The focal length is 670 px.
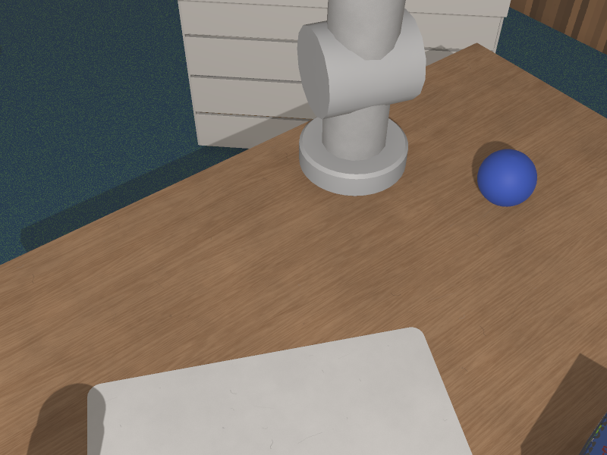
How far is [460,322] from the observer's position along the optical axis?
0.681m

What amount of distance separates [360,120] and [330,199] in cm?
10.4

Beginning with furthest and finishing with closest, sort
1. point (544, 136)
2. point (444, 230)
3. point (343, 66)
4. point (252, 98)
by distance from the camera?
point (252, 98), point (544, 136), point (444, 230), point (343, 66)

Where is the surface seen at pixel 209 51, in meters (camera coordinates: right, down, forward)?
(-0.277, -0.521, 1.987)

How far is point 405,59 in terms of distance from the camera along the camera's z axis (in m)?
0.706

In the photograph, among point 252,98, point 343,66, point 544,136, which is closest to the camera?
point 343,66

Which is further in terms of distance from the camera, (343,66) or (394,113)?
(394,113)

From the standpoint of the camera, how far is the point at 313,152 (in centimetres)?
80.7

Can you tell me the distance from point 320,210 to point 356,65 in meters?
0.179

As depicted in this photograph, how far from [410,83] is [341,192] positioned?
15.4 centimetres

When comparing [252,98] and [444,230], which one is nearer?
[444,230]

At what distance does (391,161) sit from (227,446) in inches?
14.98

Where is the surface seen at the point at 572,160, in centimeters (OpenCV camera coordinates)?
(34.1, -8.5, 85.3)

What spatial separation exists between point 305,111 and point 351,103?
1415 millimetres

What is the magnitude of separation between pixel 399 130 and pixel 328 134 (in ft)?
0.334

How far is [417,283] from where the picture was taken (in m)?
0.716

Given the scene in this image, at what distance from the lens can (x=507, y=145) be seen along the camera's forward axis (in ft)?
2.859

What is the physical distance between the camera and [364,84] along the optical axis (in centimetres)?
70.4

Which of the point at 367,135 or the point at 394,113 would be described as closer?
the point at 367,135

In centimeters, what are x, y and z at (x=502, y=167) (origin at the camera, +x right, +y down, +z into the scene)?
(22.2, -6.7, 75.1)

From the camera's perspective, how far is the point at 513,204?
30.28 inches

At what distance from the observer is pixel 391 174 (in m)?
0.797

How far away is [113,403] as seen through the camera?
618mm
